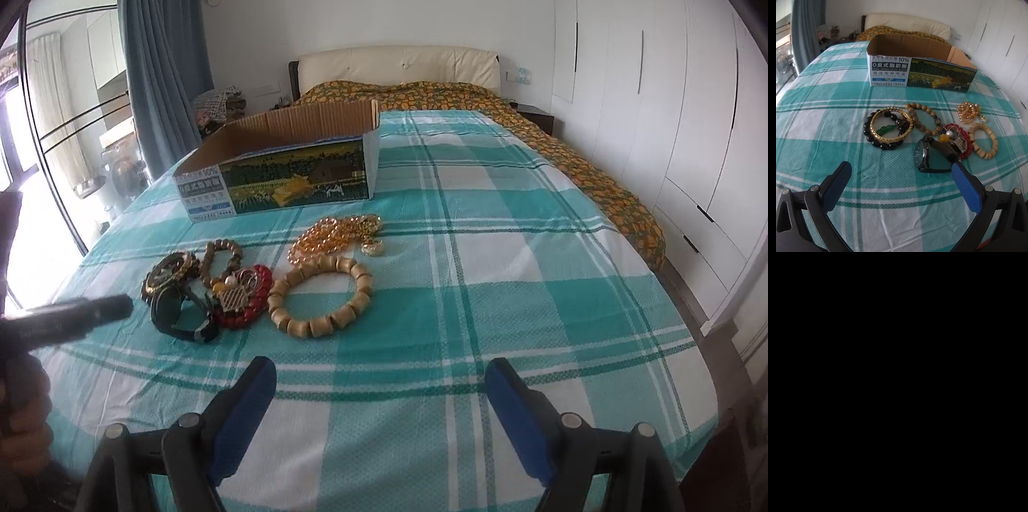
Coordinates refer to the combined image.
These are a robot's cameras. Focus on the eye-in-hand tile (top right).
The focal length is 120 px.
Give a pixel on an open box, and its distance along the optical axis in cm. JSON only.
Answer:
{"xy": [921, 74], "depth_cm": 25.5}

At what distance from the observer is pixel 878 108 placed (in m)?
0.229

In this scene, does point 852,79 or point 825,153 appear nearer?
point 825,153

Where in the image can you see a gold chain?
(969, 113)

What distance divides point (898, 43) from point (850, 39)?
2195mm

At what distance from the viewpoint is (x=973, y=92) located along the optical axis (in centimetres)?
33.1

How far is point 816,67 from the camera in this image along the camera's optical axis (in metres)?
0.327

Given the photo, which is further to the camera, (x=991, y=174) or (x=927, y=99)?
(x=927, y=99)

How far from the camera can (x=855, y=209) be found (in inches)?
4.60

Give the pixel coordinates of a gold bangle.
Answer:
[891,125]

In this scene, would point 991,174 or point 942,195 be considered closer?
point 942,195

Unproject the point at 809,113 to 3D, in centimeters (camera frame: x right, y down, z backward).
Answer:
(-19.6, -2.8, -19.8)

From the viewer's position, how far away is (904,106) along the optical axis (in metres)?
0.241

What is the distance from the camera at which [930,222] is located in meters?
0.117

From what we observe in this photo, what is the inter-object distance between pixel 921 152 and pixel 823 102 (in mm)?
228

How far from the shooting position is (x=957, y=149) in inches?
6.98

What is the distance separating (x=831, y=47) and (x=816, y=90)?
1.639 feet

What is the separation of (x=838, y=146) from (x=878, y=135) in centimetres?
6.9

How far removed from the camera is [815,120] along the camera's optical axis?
0.191 meters

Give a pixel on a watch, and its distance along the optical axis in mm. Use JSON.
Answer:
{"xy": [922, 155], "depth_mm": 146}

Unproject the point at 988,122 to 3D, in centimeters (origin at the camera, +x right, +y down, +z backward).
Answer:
(22.4, -0.9, -25.3)
